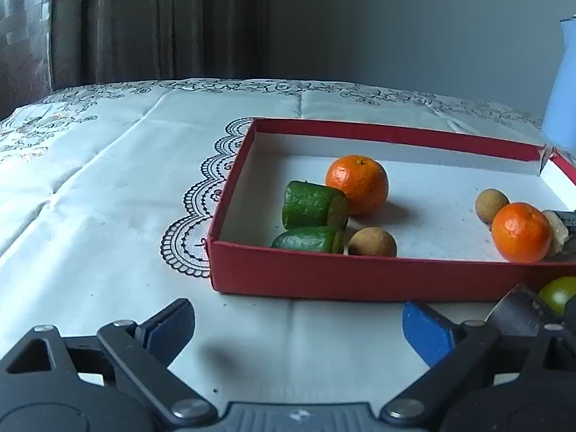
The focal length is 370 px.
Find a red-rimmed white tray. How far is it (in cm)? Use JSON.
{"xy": [466, 270], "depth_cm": 16.9}
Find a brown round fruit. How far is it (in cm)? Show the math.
Location: (370, 241)
Endpoints: (350, 240), (395, 242)
Size in pixels = √((395 − 350)² + (242 − 240)²) = 45 px
Real size ≈ 2.5 cm
Depth = focal length × real size ÷ size in pixels = 370 × 2.5 ÷ 45 = 20.6 cm
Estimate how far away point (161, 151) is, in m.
0.338
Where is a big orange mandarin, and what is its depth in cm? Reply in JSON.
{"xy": [520, 228], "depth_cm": 20.8}
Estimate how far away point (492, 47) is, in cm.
99.3
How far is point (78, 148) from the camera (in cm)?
34.0
